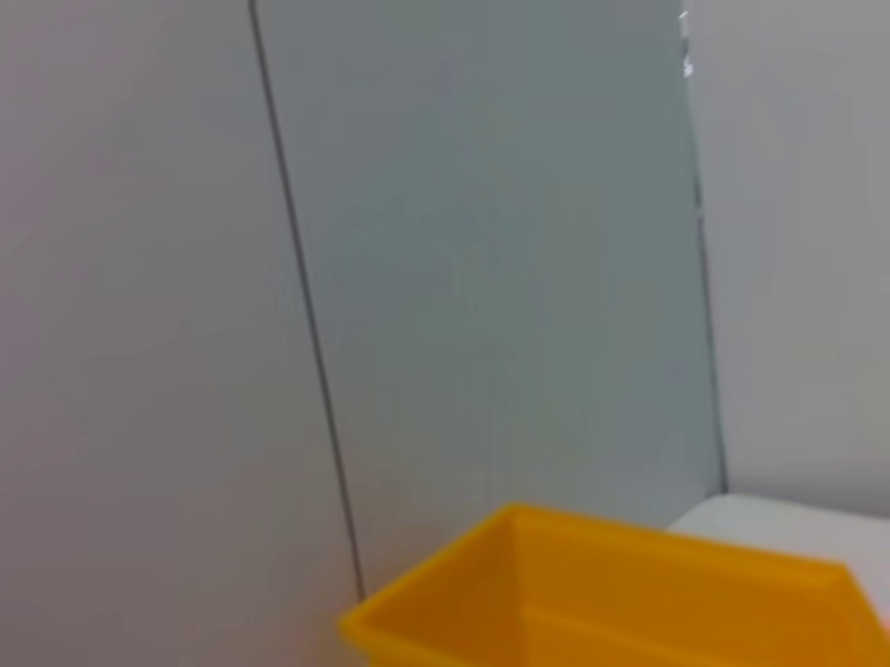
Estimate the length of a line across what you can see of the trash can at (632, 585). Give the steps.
Real size ≈ 22.0 cm
Edge pixels: (388, 585), (858, 585)
Size in the image = 858 − 388 = 470 px
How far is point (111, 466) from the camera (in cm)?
37.6
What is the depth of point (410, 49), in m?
0.482
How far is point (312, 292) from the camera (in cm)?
44.3
